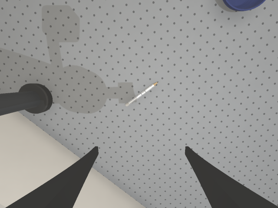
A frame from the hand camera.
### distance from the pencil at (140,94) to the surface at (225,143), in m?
~0.310 m

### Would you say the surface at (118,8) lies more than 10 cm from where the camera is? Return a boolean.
True

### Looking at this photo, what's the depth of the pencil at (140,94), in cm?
~33.9 cm

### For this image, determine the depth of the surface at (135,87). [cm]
~34.4 cm

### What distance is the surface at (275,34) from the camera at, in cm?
~30.8 cm

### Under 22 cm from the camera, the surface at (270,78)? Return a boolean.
False

